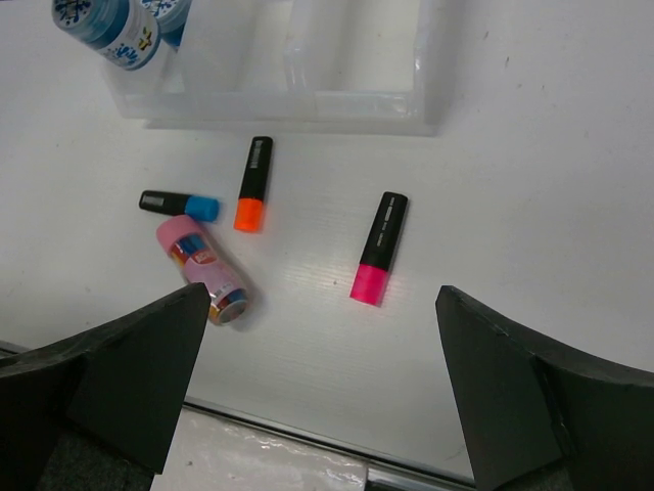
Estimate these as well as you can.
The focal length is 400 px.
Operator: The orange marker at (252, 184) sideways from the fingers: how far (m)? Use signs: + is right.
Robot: -0.082
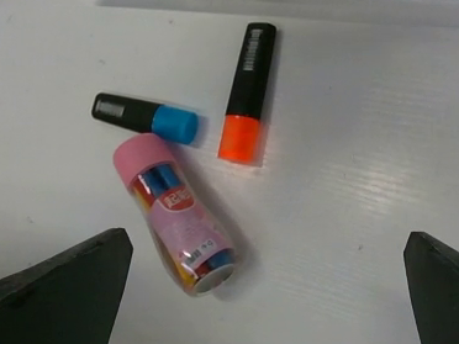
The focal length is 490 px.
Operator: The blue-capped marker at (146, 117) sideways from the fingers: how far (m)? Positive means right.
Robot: -0.104
